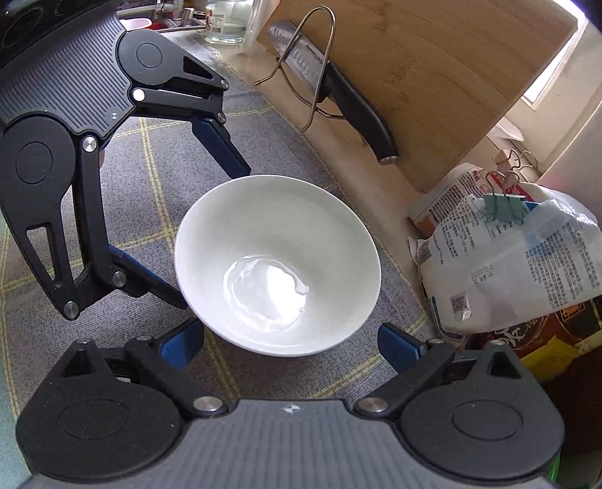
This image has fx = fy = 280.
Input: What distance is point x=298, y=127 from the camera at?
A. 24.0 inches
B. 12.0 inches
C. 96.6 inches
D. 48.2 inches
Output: B
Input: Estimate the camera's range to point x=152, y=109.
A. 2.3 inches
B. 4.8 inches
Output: B
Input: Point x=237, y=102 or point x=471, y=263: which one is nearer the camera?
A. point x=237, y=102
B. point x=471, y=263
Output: B
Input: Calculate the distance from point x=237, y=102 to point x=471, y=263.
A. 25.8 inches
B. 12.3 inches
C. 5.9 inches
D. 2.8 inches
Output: B
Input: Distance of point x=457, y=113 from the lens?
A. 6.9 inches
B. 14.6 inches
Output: A
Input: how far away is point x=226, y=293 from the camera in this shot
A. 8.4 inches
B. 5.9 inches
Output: B
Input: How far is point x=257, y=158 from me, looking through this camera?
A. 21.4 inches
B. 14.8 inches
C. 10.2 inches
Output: C
